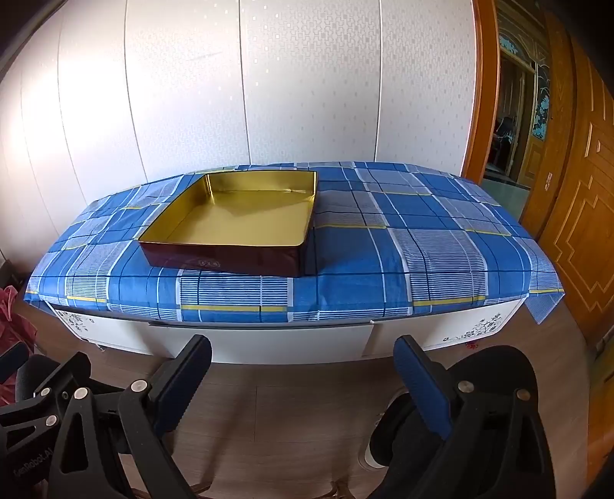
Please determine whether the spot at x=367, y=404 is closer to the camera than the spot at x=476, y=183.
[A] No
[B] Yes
[B] Yes
